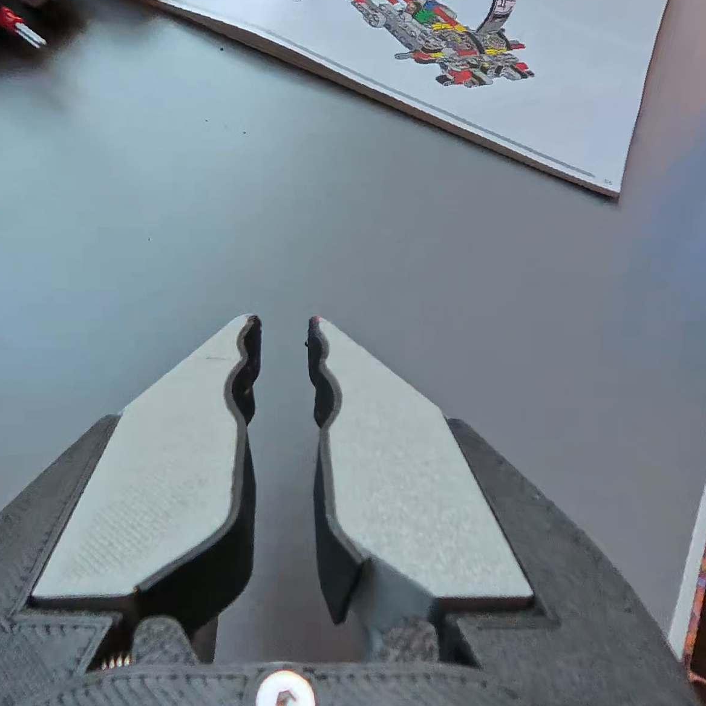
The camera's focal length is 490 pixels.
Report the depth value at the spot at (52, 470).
7 centimeters
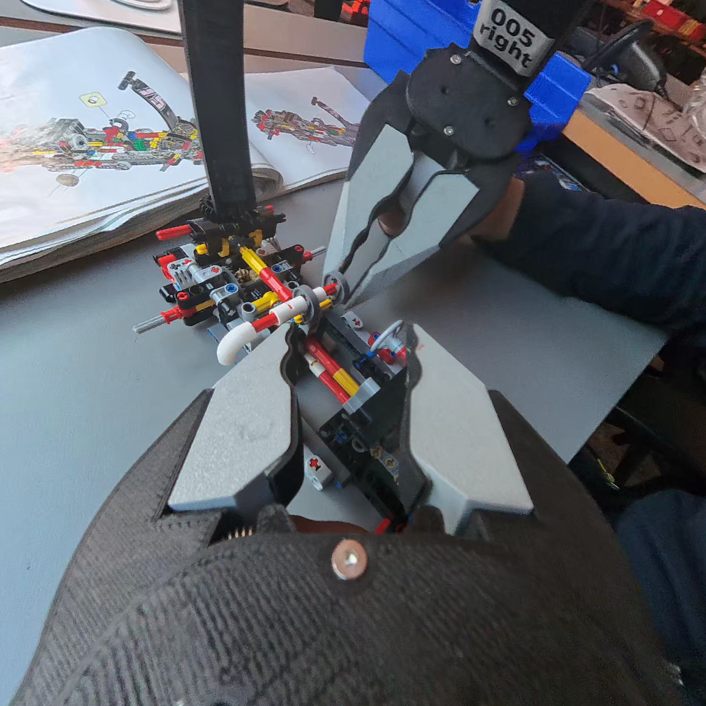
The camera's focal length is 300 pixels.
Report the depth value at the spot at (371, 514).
16 centimeters
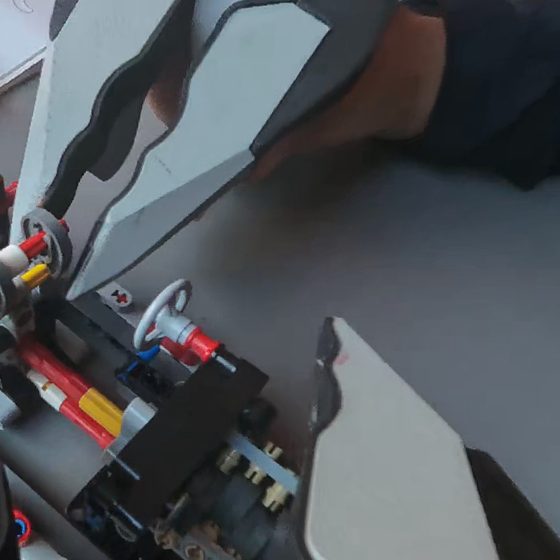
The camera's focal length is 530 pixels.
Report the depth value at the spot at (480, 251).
29 centimeters
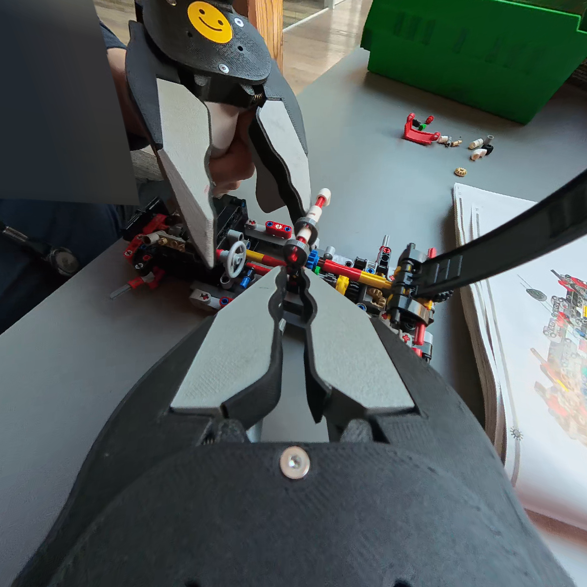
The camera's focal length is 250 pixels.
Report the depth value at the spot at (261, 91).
16 centimeters
